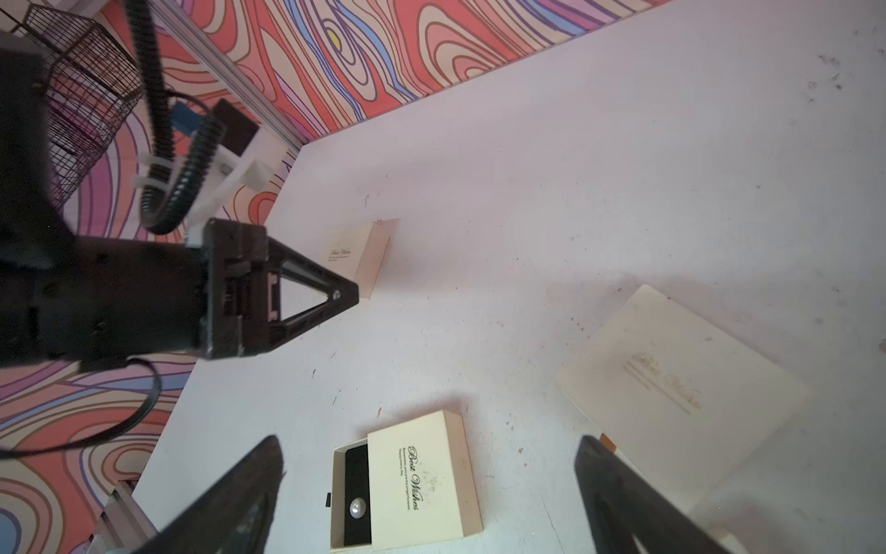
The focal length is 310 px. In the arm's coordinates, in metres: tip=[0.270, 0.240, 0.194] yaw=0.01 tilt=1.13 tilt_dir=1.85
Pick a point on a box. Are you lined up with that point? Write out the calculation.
Box: pixel (687, 399)
Where the gripper would land if lowered straight down: (551, 482)
Error right in the image: about 0.092 m
Error up in the image: about 0.036 m
Image right, in the arm's axes = (cos(yaw), sin(yaw)) = (cos(0.01), sin(0.01)) = (1.000, 0.010)
Image up, in the arm's axes = (-sin(yaw), cos(yaw)) = (-0.010, 1.000)
Move = error right * image right + error up * image up = 0.092 * (1.000, 0.010) + 0.036 * (-0.010, 1.000) = (0.092, 0.037) m
New position = tip + move = (0.270, 0.240) + (0.092, 0.037) = (0.362, 0.277) m
Length of the move = sqrt(0.092^2 + 0.037^2) = 0.099 m
Lined up (within 0.02 m)? 0.099 >= 0.02, so no
